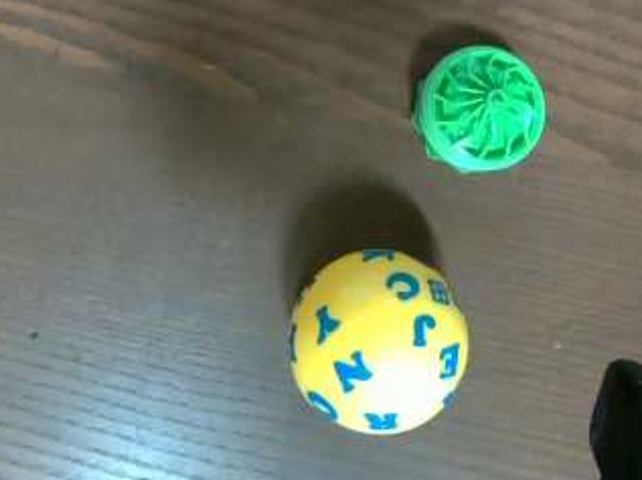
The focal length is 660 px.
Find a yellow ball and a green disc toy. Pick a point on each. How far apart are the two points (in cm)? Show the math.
Yellow ball: at (379, 325), depth ≈ 21.9 cm
Green disc toy: at (478, 114), depth ≈ 26.4 cm
Offset in the image plane ≈ 8.7 cm
Depth offset = 26.4 - 21.9 = 4.5 cm
Distance = √(offset in the image plane² + depth offset²) = √(8.7² + 4.5²) = 9.8 cm
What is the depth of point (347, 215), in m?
0.285
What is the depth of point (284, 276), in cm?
28.1
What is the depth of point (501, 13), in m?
0.300
